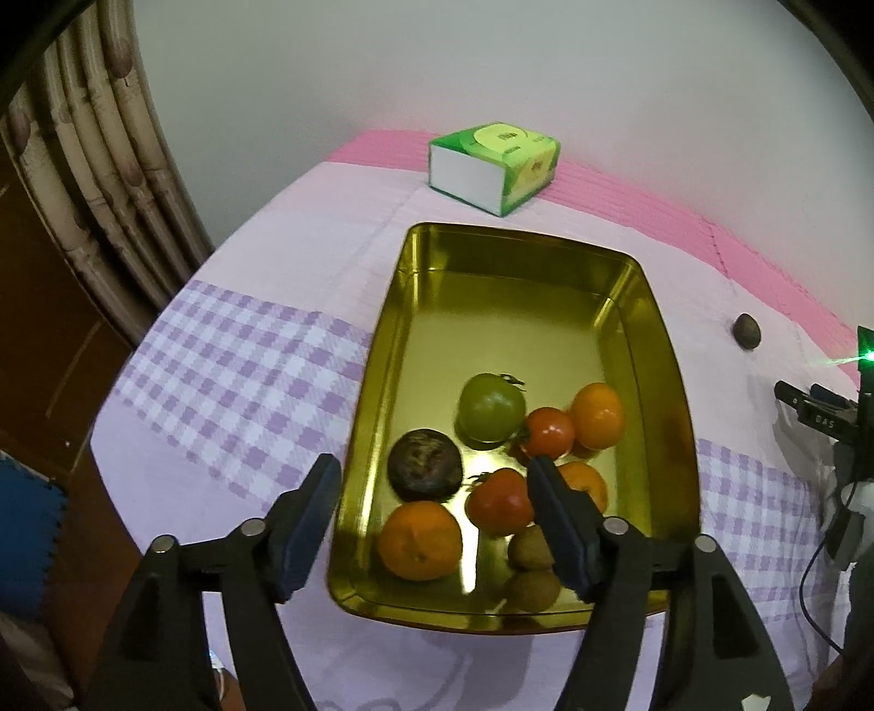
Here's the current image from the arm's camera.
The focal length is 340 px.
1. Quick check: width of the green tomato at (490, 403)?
The green tomato at (490, 403) measures 35 mm across.
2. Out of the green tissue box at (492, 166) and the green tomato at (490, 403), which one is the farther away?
Comparing how far the green tissue box at (492, 166) and the green tomato at (490, 403) are from the camera, the farther is the green tissue box.
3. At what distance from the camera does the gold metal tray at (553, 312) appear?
In this image, the depth of the gold metal tray at (553, 312) is roughly 241 mm.
